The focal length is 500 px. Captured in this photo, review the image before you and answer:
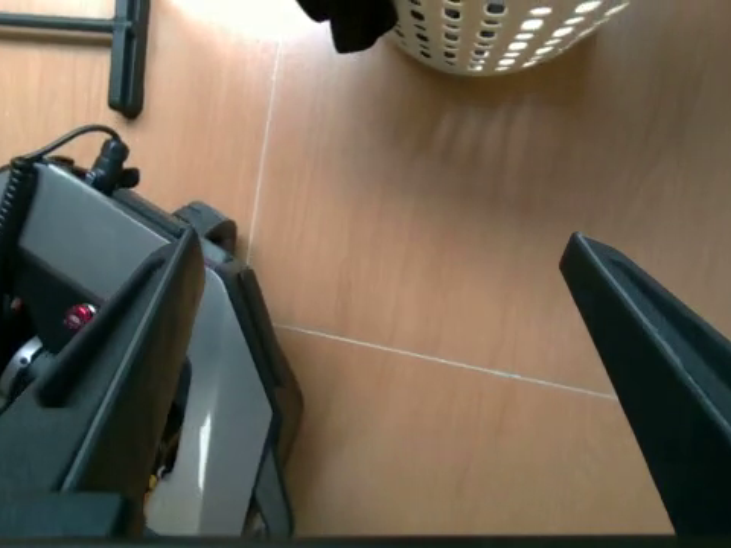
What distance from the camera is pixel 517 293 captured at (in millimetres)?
661

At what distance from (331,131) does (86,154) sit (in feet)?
1.262

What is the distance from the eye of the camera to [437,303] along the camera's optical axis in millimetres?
679

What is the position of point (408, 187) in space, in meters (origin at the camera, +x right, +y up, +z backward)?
(0.060, 0.116, -0.665)

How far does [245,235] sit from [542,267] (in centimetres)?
41.3

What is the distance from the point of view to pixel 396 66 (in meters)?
0.649

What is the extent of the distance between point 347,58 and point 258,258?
0.302 m

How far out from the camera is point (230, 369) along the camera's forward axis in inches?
18.88

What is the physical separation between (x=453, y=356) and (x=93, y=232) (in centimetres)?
47.1

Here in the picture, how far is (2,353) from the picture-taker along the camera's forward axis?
53.2cm

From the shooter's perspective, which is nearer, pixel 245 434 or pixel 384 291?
pixel 245 434

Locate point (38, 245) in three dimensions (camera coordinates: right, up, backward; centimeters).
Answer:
(-33.2, 2.9, -48.3)

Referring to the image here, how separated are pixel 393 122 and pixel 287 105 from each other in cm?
15.1

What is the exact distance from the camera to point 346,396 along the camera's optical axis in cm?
70.7

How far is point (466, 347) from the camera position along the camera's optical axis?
681 millimetres

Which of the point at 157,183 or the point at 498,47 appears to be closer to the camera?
the point at 498,47

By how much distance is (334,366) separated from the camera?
703 mm

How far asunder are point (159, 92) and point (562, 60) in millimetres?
555

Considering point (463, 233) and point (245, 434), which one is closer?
point (245, 434)

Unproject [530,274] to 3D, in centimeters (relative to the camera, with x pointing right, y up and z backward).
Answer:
(22.0, -0.1, -65.6)

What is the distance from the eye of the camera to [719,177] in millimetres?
606
